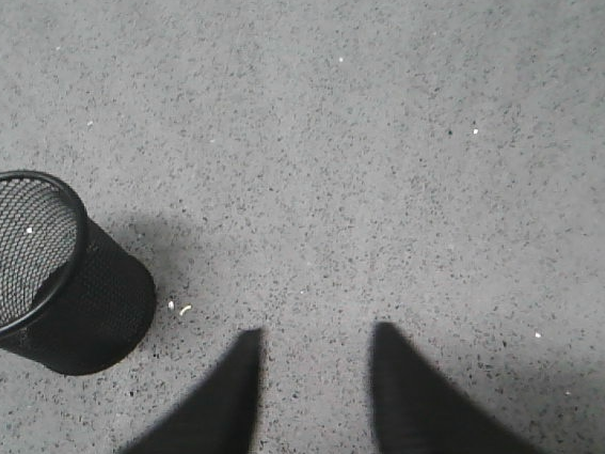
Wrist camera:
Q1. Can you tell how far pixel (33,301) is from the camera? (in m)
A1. 0.340

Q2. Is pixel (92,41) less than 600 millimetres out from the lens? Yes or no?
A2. yes

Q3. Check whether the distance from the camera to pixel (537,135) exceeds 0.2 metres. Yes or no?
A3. yes

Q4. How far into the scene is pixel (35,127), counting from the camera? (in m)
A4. 0.419

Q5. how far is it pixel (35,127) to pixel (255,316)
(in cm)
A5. 24.3

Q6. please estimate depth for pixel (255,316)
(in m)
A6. 0.323

